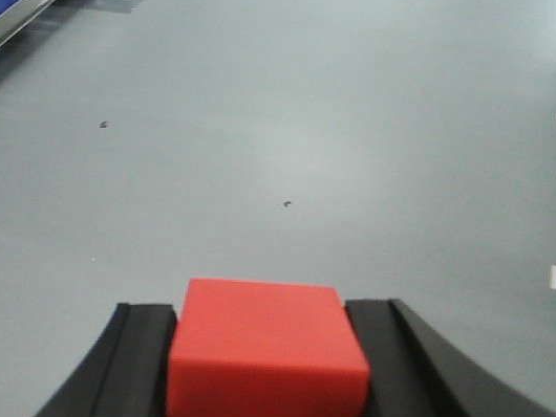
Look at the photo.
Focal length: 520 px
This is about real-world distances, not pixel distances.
**I want to know how far the point at 309,325 is from the point at 474,376.**
3.0cm

**what depth is the point at 196,378 at**
8.9cm

**What distance is there between the point at 196,378 and the point at 95,413?**
1.7cm

**Is the point at 290,301 more distant from the camera than 20cm?**
no

**Depth of the point at 309,325 from the viewer?**
10.1cm

**How far is the point at 474,376 from where the picture was taken?**
9.0cm

**Which lies at the greater depth: the point at 95,413 or the point at 195,313?**
the point at 195,313

